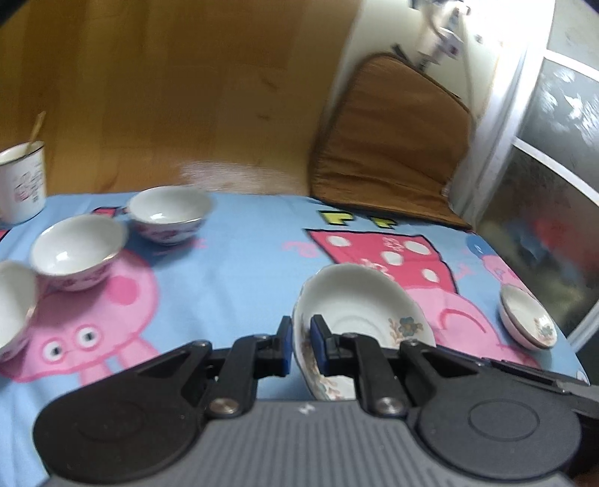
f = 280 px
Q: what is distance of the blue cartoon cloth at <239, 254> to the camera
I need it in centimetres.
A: 27.7
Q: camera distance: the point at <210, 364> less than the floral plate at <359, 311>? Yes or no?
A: Yes
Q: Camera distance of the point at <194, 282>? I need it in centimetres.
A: 22.9
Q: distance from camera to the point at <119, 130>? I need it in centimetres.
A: 31.7
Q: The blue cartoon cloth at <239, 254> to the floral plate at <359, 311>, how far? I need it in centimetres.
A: 14.8
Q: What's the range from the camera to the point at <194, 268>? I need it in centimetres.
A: 24.2
